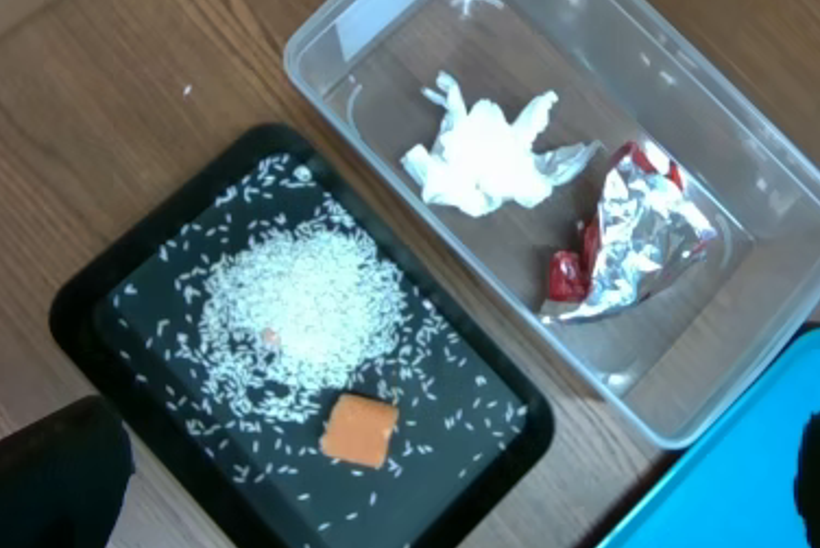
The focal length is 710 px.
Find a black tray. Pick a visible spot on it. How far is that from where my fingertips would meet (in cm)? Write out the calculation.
Where the fingertips would meet: at (457, 436), depth ~ 9.5 cm
Black tray: at (402, 511), depth ~ 44.7 cm
Forward = object depth - fingertip depth = 44.7 - 9.5 = 35.2 cm
Right of the fingertips ~ -3.8 cm
Down from the fingertips ~ 17.3 cm
Distance = sqrt(forward**2 + right**2 + down**2) = sqrt(35.2**2 + (-3.8)**2 + 17.3**2) = 39.4 cm
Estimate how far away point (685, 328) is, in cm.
49.1
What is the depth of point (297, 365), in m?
0.456
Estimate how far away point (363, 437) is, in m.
0.431
